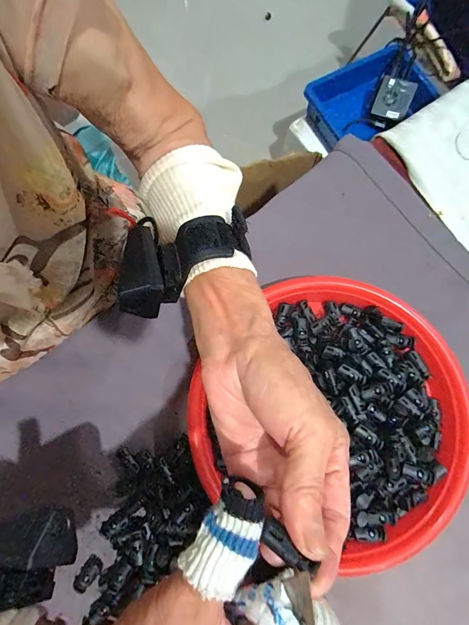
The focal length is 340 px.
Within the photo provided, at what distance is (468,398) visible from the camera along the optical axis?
0.321 m

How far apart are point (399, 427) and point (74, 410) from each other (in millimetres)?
311

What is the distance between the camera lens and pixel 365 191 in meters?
0.382

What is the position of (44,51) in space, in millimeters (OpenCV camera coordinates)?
(-94, -129, 159)

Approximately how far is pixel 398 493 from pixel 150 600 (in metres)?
0.250

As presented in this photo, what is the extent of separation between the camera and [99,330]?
0.346 m

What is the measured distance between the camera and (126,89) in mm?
206

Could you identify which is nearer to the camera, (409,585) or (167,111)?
(167,111)

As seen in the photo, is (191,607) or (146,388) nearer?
(191,607)

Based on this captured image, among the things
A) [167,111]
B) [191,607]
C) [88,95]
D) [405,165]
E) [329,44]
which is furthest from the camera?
[329,44]

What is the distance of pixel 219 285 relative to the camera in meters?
0.215

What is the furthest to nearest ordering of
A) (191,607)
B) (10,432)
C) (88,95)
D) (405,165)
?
(405,165) > (10,432) > (88,95) > (191,607)

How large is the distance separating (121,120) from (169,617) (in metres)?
0.276

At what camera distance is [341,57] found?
3.462ft

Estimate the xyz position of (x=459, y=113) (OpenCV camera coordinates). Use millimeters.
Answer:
(272, -243, 416)

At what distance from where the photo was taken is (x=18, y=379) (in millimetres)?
333

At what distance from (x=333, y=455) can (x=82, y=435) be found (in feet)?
0.833

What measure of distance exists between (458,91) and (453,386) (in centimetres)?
36.0

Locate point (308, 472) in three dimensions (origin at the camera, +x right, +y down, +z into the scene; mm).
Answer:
(34, 74, 158)

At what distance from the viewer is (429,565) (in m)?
0.330

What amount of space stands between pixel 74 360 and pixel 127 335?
5.9 cm

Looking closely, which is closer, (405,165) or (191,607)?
(191,607)

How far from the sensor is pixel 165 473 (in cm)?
31.6
